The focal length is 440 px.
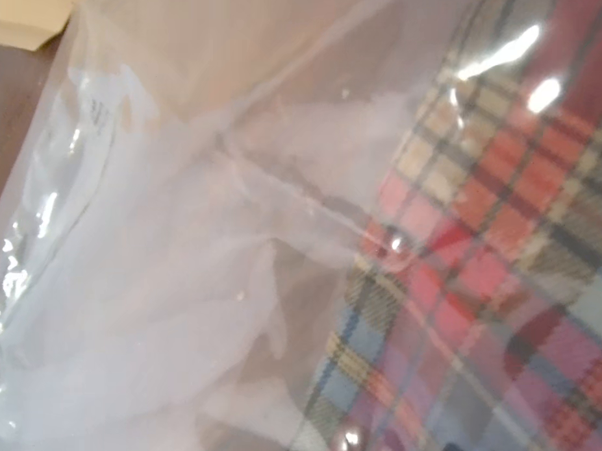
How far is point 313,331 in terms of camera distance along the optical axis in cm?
11.3

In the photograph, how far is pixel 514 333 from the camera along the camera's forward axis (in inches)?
2.90

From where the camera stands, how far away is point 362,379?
96 millimetres

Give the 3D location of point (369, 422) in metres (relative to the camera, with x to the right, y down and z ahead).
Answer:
(0.016, 0.042, 0.094)

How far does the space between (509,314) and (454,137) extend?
3.4 centimetres

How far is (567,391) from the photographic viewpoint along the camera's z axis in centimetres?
6.6

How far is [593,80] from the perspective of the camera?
0.065 m

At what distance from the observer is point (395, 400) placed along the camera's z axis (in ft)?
0.295

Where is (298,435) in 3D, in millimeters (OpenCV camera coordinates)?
(0, 50, 107)

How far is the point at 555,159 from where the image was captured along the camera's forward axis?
0.069m

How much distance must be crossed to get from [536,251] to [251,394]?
3.35 inches

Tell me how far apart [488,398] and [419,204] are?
0.128 feet

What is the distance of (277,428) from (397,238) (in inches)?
2.32

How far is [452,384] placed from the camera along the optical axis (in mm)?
81

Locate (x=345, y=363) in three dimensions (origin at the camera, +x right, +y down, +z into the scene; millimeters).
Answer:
(11, 30, 100)

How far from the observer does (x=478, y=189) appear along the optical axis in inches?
3.18

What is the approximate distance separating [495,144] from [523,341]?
0.112 feet
